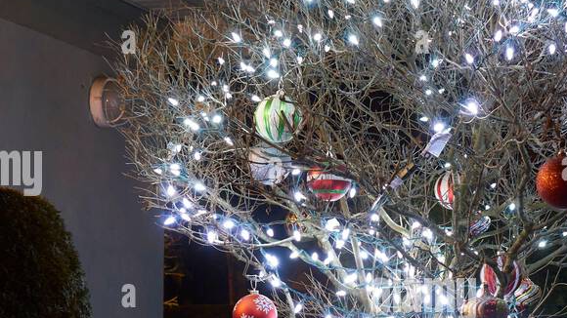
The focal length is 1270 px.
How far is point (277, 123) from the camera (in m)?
6.035
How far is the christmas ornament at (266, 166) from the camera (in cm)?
645.7
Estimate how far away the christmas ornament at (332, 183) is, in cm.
642.6
